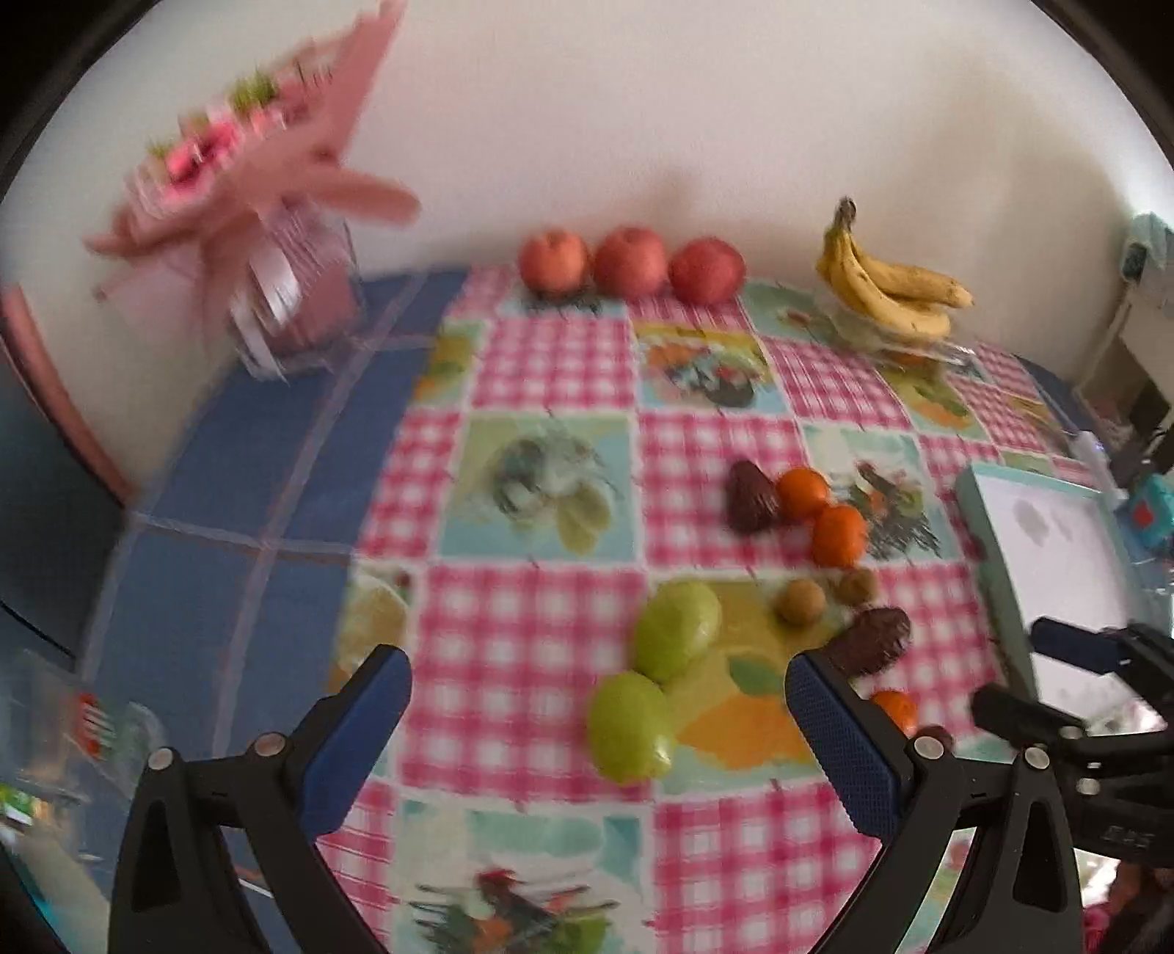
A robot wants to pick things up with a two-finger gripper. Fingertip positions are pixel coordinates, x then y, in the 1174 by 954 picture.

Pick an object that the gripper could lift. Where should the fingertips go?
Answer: [[562, 736], [689, 724]]

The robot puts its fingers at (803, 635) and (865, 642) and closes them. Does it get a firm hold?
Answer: No

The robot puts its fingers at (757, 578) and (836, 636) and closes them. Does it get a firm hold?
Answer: Yes

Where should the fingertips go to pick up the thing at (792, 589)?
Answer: [[768, 578], [825, 639]]

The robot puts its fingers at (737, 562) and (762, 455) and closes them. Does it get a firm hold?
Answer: Yes

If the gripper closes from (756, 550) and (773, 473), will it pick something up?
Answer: Yes

